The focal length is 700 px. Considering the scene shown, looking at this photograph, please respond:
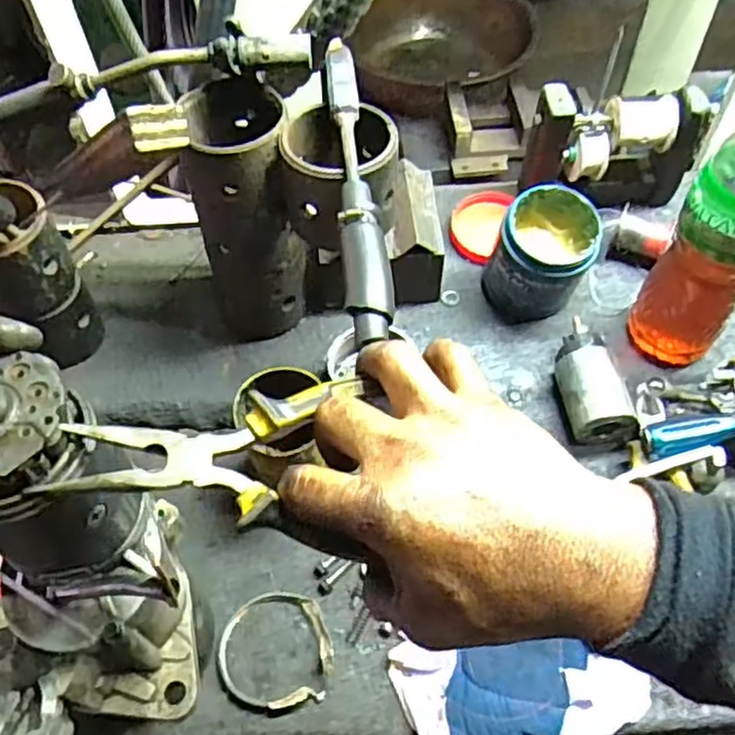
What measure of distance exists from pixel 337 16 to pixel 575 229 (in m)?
0.28

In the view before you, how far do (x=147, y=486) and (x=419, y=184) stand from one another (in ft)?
1.46

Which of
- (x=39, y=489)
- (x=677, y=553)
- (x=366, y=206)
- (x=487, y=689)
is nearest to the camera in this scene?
(x=677, y=553)

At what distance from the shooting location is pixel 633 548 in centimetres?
25.8

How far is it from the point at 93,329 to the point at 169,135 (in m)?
0.39

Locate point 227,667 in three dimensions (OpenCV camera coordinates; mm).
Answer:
(-107, 230, 537)

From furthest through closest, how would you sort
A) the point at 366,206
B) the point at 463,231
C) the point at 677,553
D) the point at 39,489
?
the point at 463,231 > the point at 366,206 > the point at 39,489 > the point at 677,553

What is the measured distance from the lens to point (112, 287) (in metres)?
0.72

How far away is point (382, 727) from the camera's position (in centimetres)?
51.1

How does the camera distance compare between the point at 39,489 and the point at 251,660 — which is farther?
the point at 251,660

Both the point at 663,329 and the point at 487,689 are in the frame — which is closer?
the point at 487,689

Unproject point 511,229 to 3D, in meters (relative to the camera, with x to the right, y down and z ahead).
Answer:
(0.128, -0.122, 0.622)

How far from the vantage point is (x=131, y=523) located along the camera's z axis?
1.274 feet

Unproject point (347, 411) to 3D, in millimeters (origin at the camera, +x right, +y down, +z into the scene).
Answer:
(-9, 19, 308)

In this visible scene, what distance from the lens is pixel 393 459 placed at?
11.15 inches

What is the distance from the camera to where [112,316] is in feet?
2.31

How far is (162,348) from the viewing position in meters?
0.69

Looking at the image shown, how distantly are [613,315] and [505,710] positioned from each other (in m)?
0.37

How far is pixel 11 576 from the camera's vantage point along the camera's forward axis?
1.268ft

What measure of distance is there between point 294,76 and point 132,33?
0.14 meters

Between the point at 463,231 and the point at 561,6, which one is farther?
the point at 561,6

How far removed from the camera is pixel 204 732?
51.2 cm

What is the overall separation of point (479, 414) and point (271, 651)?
1.108ft
